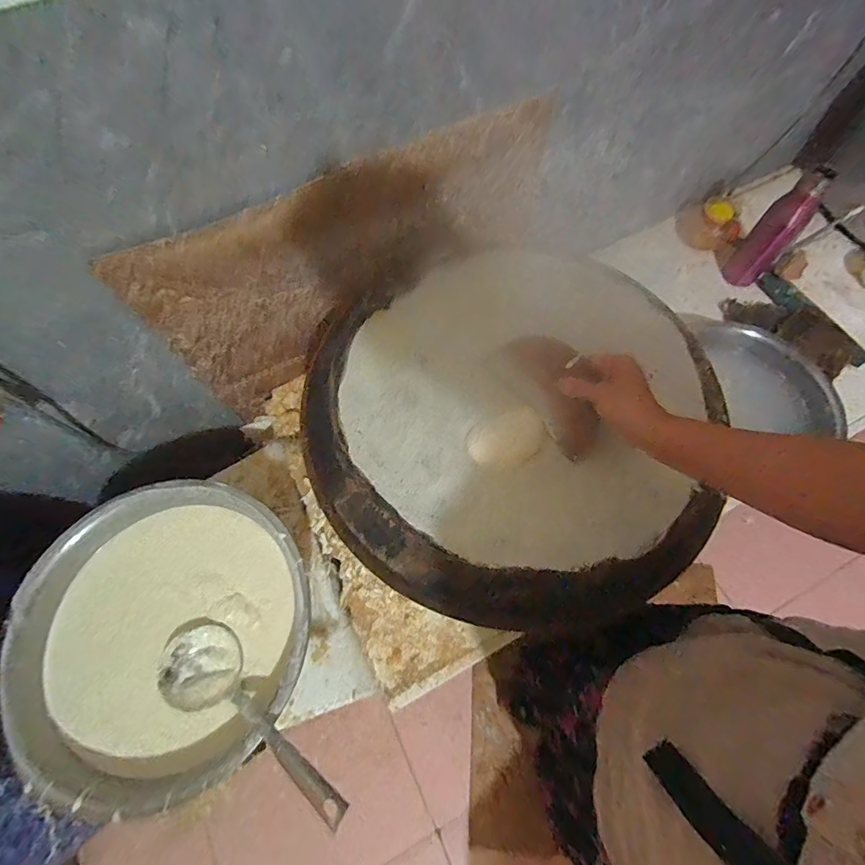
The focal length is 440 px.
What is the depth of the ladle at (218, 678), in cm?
57.9
